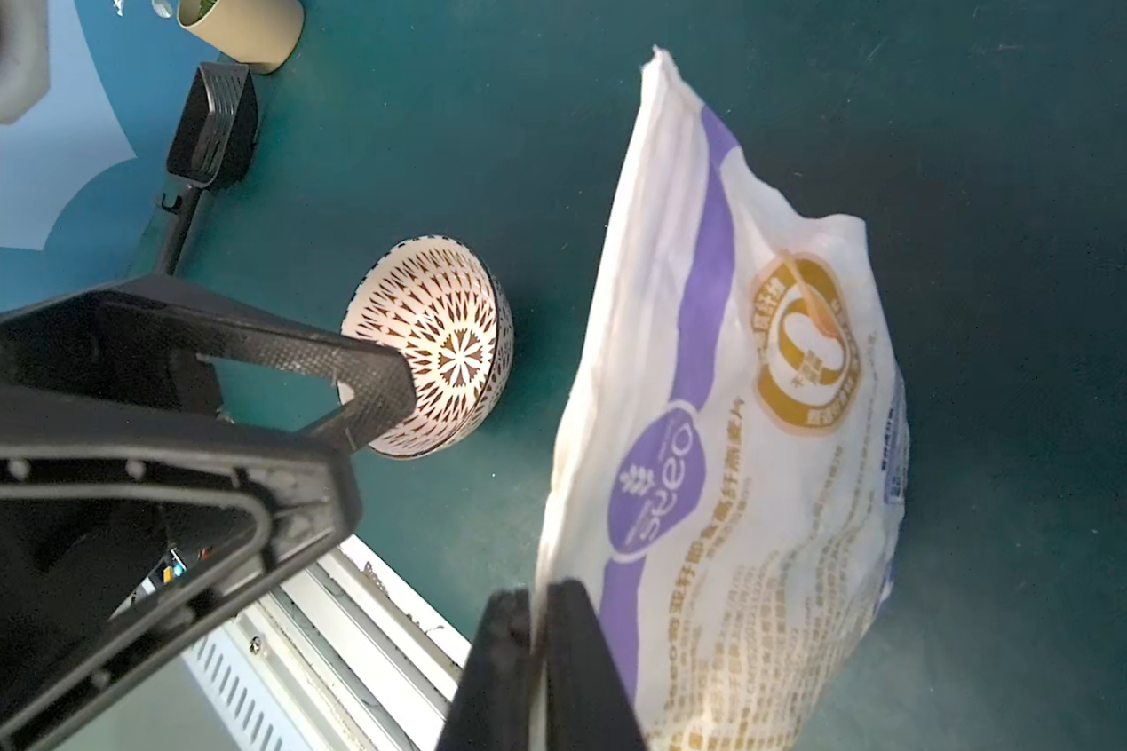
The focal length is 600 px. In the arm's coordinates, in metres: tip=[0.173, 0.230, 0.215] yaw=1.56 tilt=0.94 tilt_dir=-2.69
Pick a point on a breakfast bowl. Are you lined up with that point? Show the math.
Breakfast bowl: at (442, 350)
Spot straight below the gripper: (766, 573)
Offset right in the image ≈ -0.168 m
Offset up in the image ≈ 0.112 m
Image right, in the arm's axes = (cos(yaw), sin(yaw)) = (cos(1.56), sin(1.56)) = (0.011, 1.000)
Image up, in the arm's axes = (-sin(yaw), cos(yaw)) = (-1.000, 0.011)
Move = offset right * image right + offset up * image up = -0.168 * (0.011, 1.000) + 0.112 * (-1.000, 0.011) = (-0.114, -0.167) m
Goal = tip + move = (0.173, 0.230) + (-0.114, -0.167) = (0.059, 0.063) m
Distance to move = sqrt((-0.114)^2 + (-0.167)^2) = 0.202 m
Lined up (within 0.02 m)? 0.202 >= 0.02, so no
